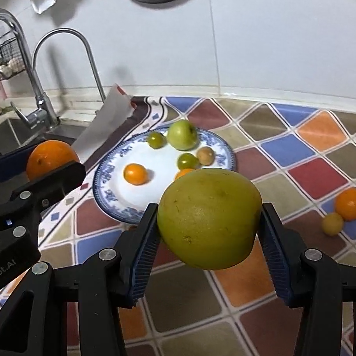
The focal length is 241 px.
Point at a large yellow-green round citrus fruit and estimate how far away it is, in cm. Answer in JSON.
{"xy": [209, 219], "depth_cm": 9.0}
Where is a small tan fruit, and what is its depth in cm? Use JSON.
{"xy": [205, 155], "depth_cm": 35.2}
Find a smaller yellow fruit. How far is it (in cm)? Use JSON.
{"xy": [332, 223], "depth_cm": 23.1}
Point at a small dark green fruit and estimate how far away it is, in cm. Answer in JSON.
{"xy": [156, 140], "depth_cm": 40.2}
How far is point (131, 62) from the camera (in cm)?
49.5
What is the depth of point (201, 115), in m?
0.469
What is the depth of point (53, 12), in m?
0.475
